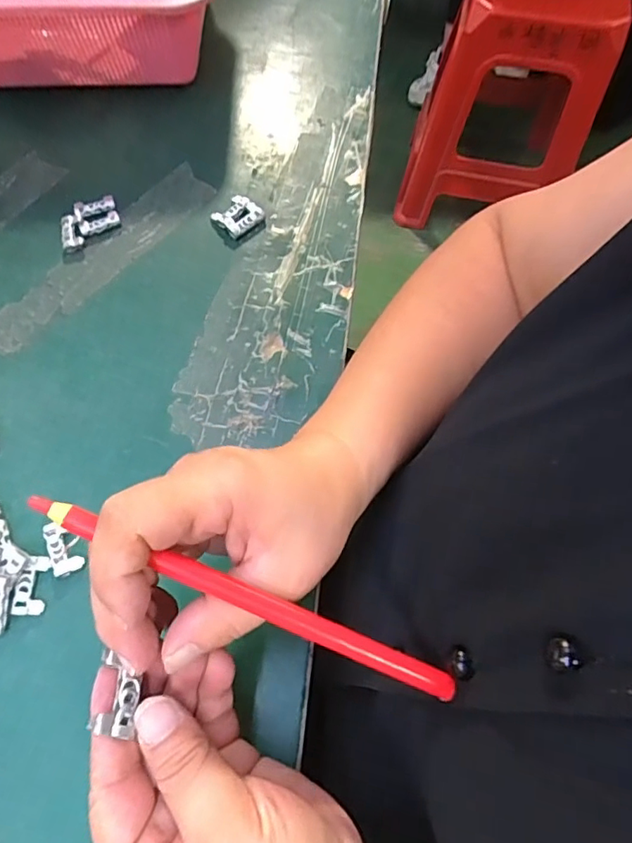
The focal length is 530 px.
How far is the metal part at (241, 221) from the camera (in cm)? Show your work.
Edge pixels: (220, 231), (256, 204)
Physical span across the view: about 3.4 cm
Span in the image = sqrt((256 - 220)^2 + (231 - 204)^2) = 45 px
Depth = focal length * physical span / span in the image = 530 * 3.4 / 45 = 40.0 cm
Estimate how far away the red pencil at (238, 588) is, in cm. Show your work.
Edge pixels: (27, 498), (457, 693)
Physical span across the view: about 16.9 cm
Span in the image = sqrt((457 - 27)^2 + (693 - 498)^2) = 472 px
Depth = focal length * physical span / span in the image = 530 * 16.9 / 472 = 19.0 cm
